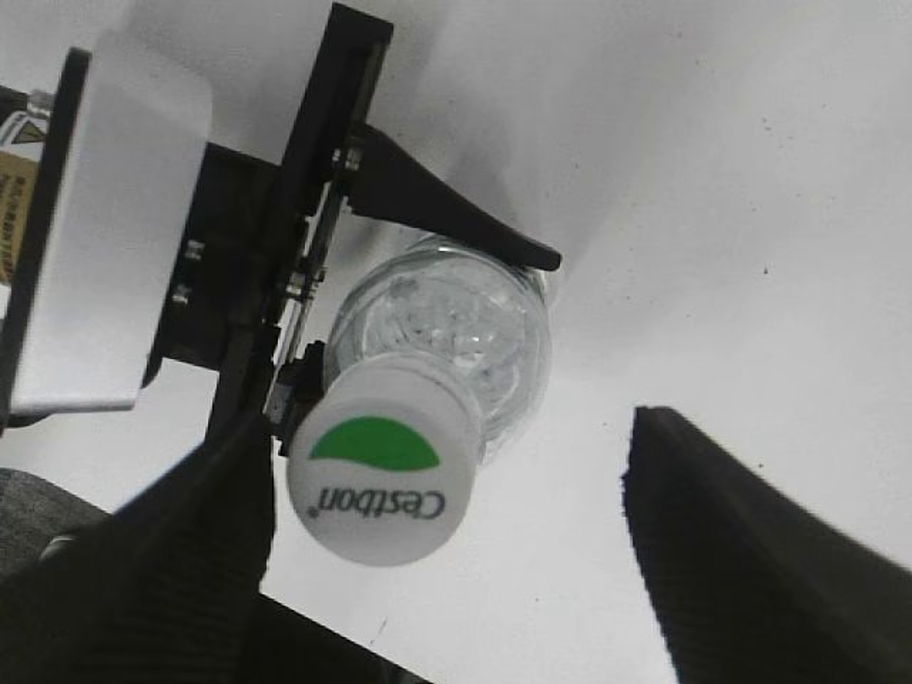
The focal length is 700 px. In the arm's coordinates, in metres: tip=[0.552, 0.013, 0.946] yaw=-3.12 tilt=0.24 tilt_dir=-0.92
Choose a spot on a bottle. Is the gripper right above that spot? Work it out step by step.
Bottle: pixel (463, 356)
Where the gripper would land: (452, 461)
Offset right in the picture: about -0.004 m
Offset up in the picture: about 0.003 m
Picture right, in the arm's axes = (cos(yaw), sin(yaw)) = (cos(-3.12), sin(-3.12)) = (-1.000, -0.022)
Picture up, in the arm's axes = (-sin(yaw), cos(yaw)) = (0.022, -1.000)
Move = offset right * picture right + offset up * picture up = -0.004 * (-1.000, -0.022) + 0.003 * (0.022, -1.000) = (0.004, -0.003) m
Goal = tip + move = (0.552, 0.013) + (0.004, -0.003) = (0.556, 0.010) m
Distance to move = sqrt(0.004^2 + (-0.003)^2) = 0.005 m
Lined up (within 0.02 m)? 0.005 < 0.02, so yes
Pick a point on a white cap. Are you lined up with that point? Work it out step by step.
White cap: pixel (385, 455)
Where the gripper would land: (452, 461)
Offset right in the picture: about -0.009 m
Offset up in the picture: about 0.004 m
Picture right, in the arm's axes = (cos(yaw), sin(yaw)) = (cos(-3.12), sin(-3.12)) = (-1.000, -0.022)
Picture up, in the arm's axes = (-sin(yaw), cos(yaw)) = (0.022, -1.000)
Move = offset right * picture right + offset up * picture up = -0.009 * (-1.000, -0.022) + 0.004 * (0.022, -1.000) = (0.009, -0.004) m
Goal = tip + move = (0.552, 0.013) + (0.009, -0.004) = (0.561, 0.009) m
Distance to move = sqrt(0.009^2 + (-0.004)^2) = 0.010 m
Lined up (within 0.02 m)? 0.010 < 0.02, so yes
